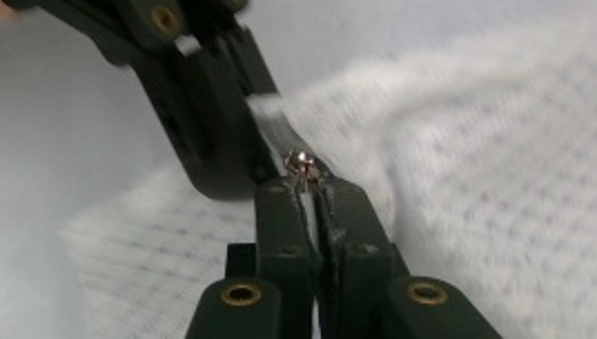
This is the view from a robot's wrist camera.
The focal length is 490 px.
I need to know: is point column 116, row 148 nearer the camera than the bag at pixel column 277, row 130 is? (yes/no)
No
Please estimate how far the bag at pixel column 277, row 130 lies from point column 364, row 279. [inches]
About 1.6in
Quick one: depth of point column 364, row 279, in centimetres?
About 7.3cm
